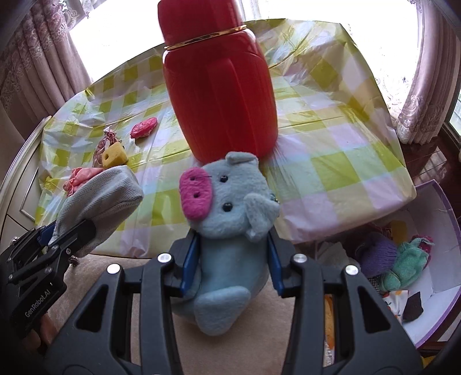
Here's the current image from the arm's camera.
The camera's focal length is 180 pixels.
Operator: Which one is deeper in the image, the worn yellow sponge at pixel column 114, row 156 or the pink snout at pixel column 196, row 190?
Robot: Farther: the worn yellow sponge
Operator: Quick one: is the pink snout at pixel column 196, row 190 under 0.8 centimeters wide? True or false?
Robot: false
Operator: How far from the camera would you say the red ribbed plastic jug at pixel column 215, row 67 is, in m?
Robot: Somewhere near 0.129 meters.
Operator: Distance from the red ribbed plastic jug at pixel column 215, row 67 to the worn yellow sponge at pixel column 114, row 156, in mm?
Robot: It comes to 277 millimeters.
